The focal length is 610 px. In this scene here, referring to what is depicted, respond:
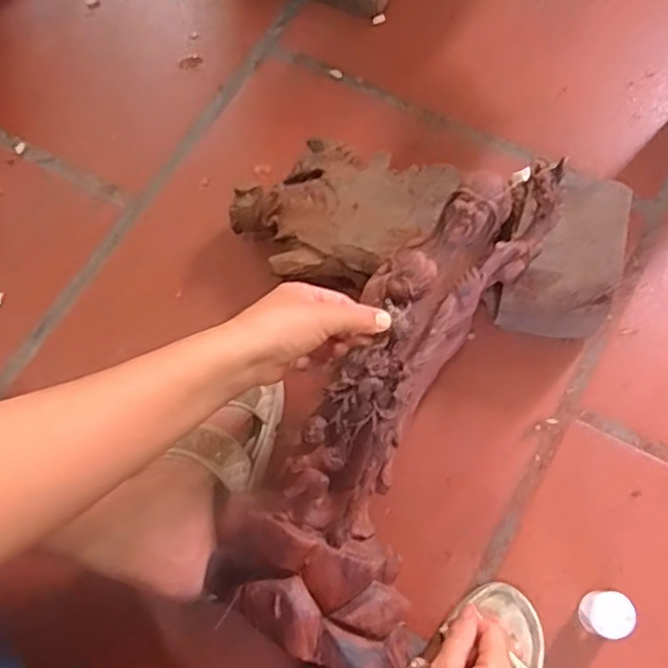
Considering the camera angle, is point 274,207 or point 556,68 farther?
point 556,68

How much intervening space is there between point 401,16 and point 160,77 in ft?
1.00

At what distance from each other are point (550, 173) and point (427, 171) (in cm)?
13.9

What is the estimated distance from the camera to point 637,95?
69.3 cm

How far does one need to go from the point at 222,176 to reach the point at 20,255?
0.23 metres

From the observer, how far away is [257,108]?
2.463 feet

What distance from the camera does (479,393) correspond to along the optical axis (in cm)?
59.1

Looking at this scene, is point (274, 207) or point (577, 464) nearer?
point (577, 464)

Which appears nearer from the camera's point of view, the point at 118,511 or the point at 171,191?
the point at 118,511

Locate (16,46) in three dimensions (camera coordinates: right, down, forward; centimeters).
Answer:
(-38.8, -35.2, 85.8)

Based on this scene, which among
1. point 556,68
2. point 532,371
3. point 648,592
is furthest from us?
point 556,68

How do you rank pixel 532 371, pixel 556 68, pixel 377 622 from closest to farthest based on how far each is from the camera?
pixel 377 622 → pixel 532 371 → pixel 556 68

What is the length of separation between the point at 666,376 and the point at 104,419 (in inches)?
19.77

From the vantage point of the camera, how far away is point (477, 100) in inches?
29.45

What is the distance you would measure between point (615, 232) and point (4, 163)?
680mm

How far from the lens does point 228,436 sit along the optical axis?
54.1cm

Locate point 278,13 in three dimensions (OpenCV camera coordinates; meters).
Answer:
(-0.063, -0.391, 0.810)

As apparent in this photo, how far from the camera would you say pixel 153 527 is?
0.48 meters

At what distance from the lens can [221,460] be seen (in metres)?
0.53

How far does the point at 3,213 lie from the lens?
756 millimetres

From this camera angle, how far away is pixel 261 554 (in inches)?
18.44

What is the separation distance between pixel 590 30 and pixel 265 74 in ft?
1.26

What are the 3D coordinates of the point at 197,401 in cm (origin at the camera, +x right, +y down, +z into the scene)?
(-8.4, 4.4, 39.8)
